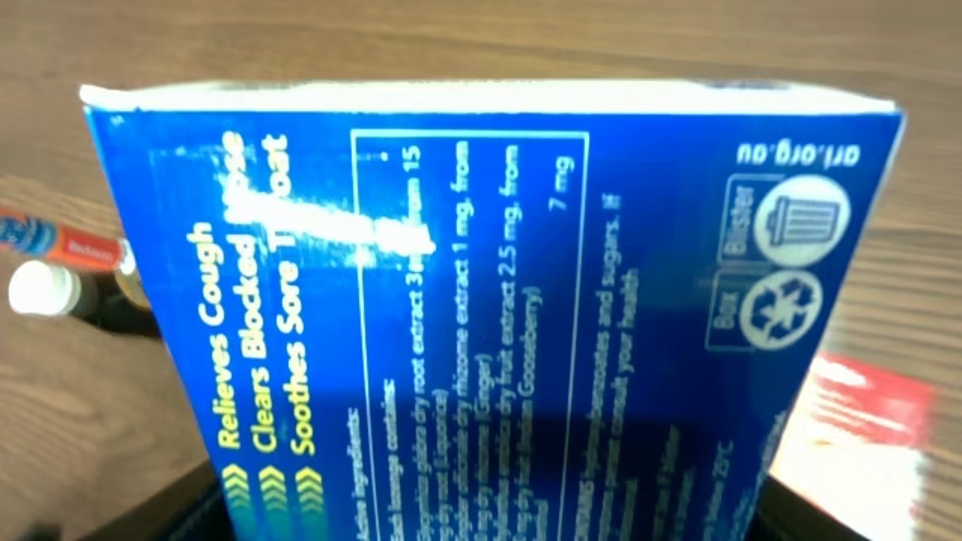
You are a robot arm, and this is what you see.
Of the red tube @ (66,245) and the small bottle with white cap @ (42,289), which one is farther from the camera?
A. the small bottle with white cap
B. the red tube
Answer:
B
